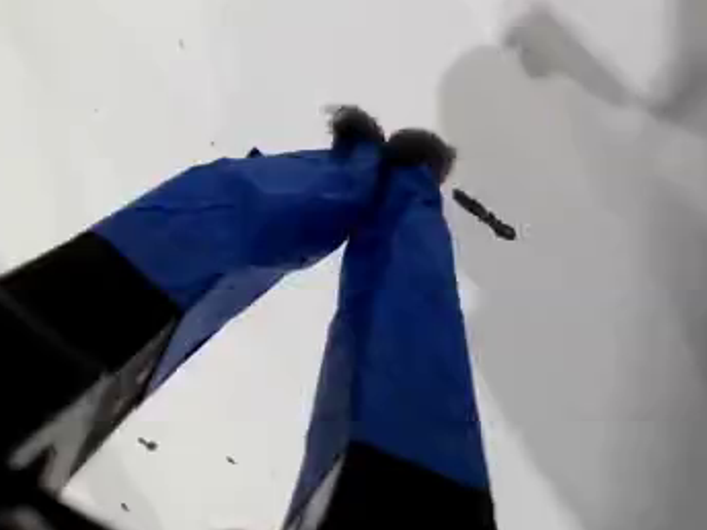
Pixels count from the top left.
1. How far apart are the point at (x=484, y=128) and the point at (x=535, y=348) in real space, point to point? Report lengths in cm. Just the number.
4.4
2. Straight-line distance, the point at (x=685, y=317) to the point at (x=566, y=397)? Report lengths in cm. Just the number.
3.0
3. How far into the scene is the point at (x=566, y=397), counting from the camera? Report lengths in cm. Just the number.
19.2
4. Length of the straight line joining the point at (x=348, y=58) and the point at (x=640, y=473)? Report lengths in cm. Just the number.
10.5
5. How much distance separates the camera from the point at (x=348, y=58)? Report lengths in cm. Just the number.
22.0
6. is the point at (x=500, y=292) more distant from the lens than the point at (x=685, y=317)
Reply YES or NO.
YES
